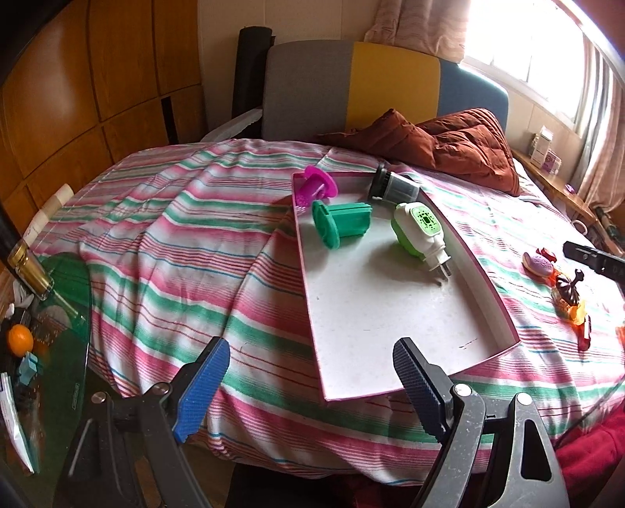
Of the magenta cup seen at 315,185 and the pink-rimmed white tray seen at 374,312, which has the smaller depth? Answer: The pink-rimmed white tray
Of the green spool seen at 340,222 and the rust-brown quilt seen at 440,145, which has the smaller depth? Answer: The green spool
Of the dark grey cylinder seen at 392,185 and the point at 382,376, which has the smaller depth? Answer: The point at 382,376
